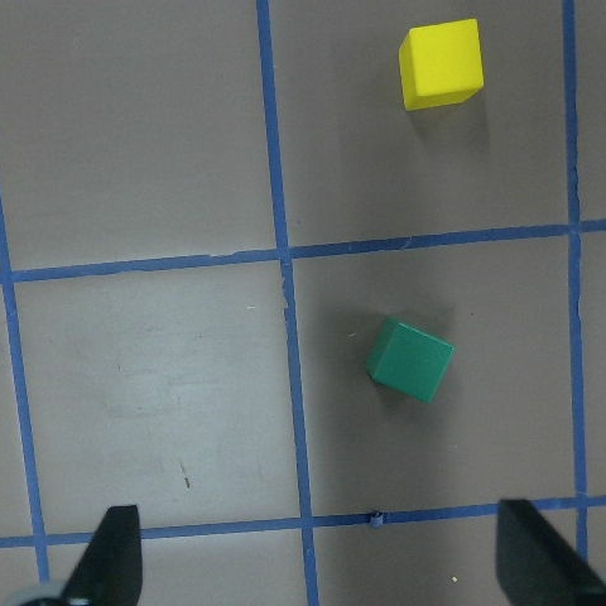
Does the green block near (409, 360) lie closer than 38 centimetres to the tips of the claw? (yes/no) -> Yes.
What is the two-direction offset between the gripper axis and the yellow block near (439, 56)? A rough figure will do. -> Right: 11 centimetres and up: 21 centimetres.
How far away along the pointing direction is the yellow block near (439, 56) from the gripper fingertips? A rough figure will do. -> 29 centimetres.
